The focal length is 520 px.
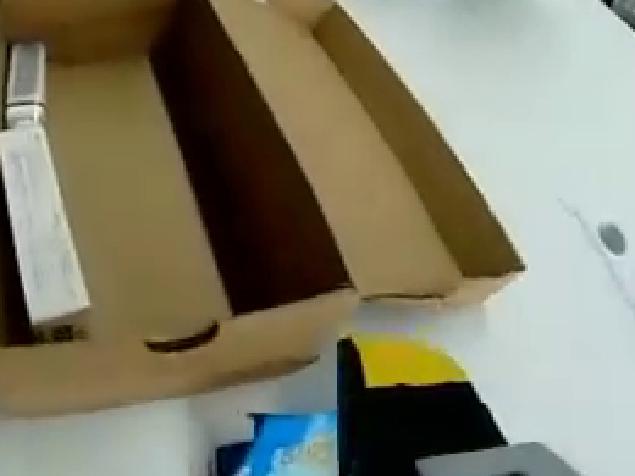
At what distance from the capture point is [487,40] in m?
0.599

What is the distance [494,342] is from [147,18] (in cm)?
35.7

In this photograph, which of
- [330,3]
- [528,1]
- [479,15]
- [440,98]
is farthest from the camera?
[528,1]

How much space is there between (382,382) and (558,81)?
0.611m

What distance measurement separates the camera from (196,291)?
29.1cm

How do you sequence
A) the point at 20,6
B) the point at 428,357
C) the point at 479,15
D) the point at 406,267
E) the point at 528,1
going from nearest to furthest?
1. the point at 428,357
2. the point at 406,267
3. the point at 20,6
4. the point at 479,15
5. the point at 528,1

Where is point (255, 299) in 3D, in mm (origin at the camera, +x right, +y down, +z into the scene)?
(-34, 35, 296)

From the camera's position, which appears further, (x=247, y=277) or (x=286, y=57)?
(x=286, y=57)

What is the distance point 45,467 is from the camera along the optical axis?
212 mm

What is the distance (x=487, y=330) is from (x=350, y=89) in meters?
0.224

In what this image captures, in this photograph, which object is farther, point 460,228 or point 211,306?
point 460,228

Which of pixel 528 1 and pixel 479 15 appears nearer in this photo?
pixel 479 15

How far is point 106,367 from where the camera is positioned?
0.184 meters

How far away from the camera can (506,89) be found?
536 mm

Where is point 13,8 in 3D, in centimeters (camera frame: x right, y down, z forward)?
(-21.8, -16.6, 30.1)

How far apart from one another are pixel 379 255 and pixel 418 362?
0.158m

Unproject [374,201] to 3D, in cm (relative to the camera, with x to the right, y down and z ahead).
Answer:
(3.4, -2.1, 30.7)

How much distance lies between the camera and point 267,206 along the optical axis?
28.1 centimetres

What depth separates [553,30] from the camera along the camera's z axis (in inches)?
27.30

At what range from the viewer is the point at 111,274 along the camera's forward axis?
0.916 ft

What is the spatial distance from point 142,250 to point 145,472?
0.133m

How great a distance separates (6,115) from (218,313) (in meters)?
0.193

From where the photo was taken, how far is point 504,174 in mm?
444
